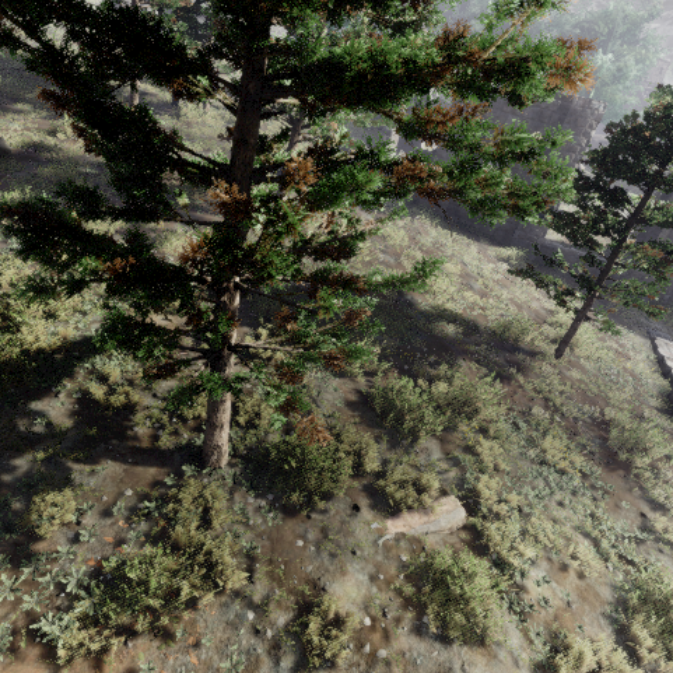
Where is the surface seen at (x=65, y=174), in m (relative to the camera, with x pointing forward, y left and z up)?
(14.91, 8.95, 5.34)

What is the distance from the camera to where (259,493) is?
281 inches

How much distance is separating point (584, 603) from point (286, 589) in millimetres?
4845

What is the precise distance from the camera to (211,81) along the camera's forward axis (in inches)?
224

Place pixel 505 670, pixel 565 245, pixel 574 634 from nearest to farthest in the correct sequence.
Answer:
pixel 505 670 → pixel 574 634 → pixel 565 245

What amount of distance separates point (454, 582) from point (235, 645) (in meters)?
3.13

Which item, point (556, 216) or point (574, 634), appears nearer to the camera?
point (574, 634)

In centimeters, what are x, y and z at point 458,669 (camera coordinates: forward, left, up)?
(565, -155, -424)

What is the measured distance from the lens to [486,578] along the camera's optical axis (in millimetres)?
6808

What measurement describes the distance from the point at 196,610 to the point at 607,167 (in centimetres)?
1240

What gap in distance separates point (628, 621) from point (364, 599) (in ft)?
14.4

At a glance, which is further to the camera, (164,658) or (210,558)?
(210,558)

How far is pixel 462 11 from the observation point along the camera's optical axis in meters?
62.7

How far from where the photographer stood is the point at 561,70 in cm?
305

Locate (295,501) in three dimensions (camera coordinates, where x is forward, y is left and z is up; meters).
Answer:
(7.01, 0.63, -2.60)

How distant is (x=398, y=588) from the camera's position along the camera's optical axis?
635 centimetres

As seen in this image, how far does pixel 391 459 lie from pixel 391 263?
29.1 ft

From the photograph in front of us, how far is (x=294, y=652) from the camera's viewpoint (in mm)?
5439

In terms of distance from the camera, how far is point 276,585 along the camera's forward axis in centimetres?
603

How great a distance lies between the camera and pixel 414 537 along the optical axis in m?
7.18

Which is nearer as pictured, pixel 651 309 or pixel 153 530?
pixel 153 530

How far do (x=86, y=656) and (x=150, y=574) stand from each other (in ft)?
3.17

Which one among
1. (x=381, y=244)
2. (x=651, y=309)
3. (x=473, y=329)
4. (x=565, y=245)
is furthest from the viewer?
(x=565, y=245)
